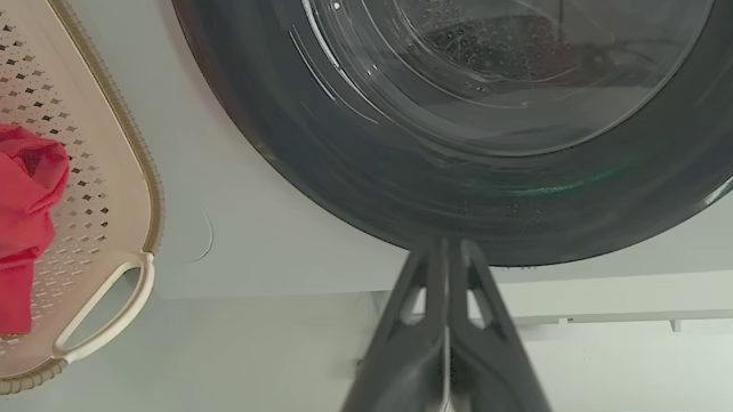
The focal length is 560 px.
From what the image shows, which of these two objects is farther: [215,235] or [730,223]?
[215,235]

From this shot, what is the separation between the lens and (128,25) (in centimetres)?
44.6

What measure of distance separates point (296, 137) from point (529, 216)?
19.0 cm

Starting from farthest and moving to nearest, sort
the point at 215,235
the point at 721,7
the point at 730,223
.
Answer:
the point at 215,235
the point at 730,223
the point at 721,7

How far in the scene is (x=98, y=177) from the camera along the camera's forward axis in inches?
18.56

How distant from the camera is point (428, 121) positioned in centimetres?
46.3

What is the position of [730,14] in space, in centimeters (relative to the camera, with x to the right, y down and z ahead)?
(23.5, -12.5, 32.9)

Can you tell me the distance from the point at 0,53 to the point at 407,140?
0.292m

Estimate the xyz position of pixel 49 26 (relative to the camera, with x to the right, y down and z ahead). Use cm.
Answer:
(-21.7, -12.4, 42.0)

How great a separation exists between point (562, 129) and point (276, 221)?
0.857 feet

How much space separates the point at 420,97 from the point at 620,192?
0.580 feet

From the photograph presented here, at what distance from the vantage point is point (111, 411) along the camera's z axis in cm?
64.4

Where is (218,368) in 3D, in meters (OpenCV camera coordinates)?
(-0.207, 0.234, 0.848)

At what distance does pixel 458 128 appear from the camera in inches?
18.11

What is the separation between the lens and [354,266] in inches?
20.83

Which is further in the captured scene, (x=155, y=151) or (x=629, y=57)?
(x=155, y=151)

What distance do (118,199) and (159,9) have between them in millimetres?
152

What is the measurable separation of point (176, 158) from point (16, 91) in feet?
0.389

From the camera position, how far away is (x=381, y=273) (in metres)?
0.527

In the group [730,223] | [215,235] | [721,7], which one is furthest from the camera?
[215,235]

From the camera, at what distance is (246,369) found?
913 millimetres

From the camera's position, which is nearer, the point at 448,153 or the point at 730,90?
the point at 730,90

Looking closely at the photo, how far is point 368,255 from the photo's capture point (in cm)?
52.0
